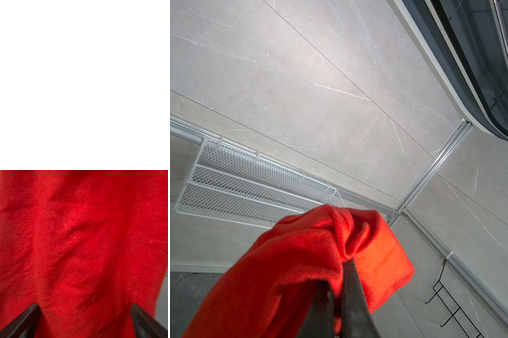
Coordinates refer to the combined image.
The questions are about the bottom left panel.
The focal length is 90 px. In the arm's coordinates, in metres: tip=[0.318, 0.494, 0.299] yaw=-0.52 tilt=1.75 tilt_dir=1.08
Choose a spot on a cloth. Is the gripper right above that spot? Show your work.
Cloth: pixel (87, 235)
Spot straight below the gripper: (83, 307)
Offset right in the image ≈ -0.008 m (measured in the arm's xy plane; from this camera angle, the point appears right of the landing spot)
Offset up in the image ≈ -0.004 m
Image right, in the arm's axes = (cos(yaw), sin(yaw)) = (cos(-0.52), sin(-0.52)) = (0.868, -0.497)
Image up, in the arm's axes = (-sin(yaw), cos(yaw)) = (0.497, 0.868)
Move = offset right * image right + offset up * image up = -0.008 * (0.868, -0.497) + (-0.004) * (0.497, 0.868) = (-0.009, 0.001) m
Target = tip + move = (0.318, 0.494) + (-0.009, 0.001) = (0.309, 0.495) m
Length of the move = sqrt((-0.009)^2 + 0.001^2) = 0.009 m
Lined up (within 0.02 m)? 0.009 < 0.02, so yes
